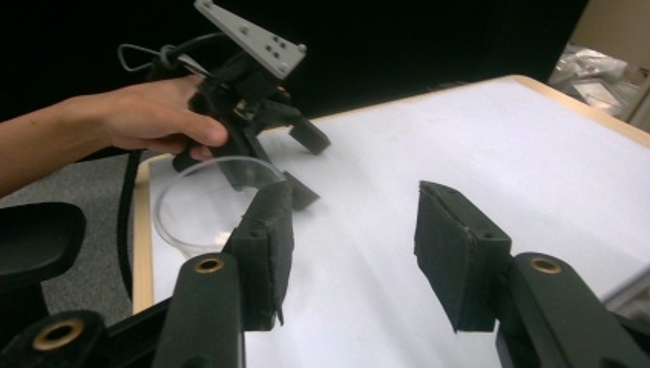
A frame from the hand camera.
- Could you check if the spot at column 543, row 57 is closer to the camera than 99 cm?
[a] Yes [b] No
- [b] No
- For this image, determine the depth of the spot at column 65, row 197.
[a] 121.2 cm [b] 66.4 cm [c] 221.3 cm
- [a] 121.2 cm
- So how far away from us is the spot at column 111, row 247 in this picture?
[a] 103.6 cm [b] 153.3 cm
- [a] 103.6 cm
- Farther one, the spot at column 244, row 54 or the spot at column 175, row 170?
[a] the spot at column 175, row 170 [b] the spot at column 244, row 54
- [a] the spot at column 175, row 170
